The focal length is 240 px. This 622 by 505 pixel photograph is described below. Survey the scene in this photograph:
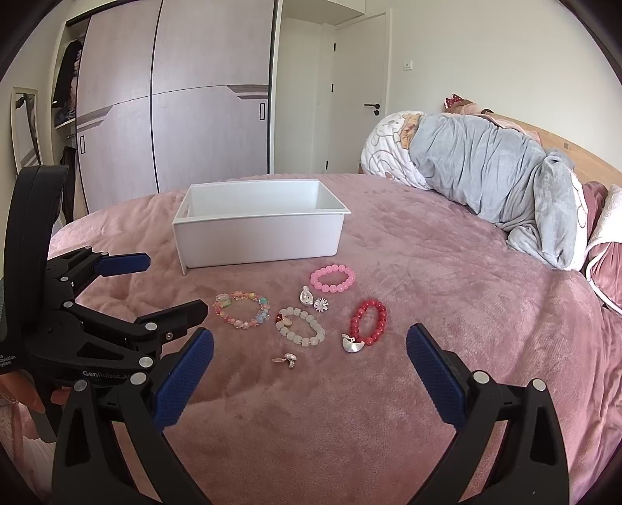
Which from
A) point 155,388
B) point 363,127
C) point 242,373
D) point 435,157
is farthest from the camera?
point 363,127

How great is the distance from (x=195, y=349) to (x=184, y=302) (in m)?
0.261

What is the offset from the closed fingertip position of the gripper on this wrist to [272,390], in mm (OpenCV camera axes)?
(-40, 96, 82)

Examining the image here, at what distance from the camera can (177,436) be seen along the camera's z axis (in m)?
0.146

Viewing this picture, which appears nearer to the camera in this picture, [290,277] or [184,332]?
[184,332]

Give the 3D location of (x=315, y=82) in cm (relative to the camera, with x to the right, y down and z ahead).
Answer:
(4.7, -193.6, 211.6)

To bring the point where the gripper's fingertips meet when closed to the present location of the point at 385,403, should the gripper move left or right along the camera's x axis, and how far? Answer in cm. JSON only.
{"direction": "right", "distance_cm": 6.9}

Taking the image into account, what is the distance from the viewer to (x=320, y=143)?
256.6 centimetres

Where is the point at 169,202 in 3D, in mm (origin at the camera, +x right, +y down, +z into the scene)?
(-407, -161, 587)

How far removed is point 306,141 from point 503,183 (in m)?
2.252

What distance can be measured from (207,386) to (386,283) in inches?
11.91

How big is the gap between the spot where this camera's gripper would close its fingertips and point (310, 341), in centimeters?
15.7

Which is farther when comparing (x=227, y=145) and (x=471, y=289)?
(x=227, y=145)

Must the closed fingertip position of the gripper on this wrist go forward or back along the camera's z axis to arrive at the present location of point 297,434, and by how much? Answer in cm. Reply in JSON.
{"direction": "forward", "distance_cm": 3.3}

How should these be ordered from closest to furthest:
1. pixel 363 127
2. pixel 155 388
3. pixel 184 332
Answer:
pixel 155 388 → pixel 184 332 → pixel 363 127

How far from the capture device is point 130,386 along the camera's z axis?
5.5 centimetres

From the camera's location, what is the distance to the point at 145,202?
0.586 meters

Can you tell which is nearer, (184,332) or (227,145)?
(184,332)

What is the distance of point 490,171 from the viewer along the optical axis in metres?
0.671

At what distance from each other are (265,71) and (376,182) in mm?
1389

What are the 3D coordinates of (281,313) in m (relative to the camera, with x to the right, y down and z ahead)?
(-0.040, 0.074, 0.313)

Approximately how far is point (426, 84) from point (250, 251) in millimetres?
1807

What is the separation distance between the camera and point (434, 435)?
14.9 cm

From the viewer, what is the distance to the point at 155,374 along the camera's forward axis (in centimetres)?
6.6

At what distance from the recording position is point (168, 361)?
7.5cm

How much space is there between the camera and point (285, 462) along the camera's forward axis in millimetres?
136

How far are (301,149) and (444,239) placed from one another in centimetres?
231.7
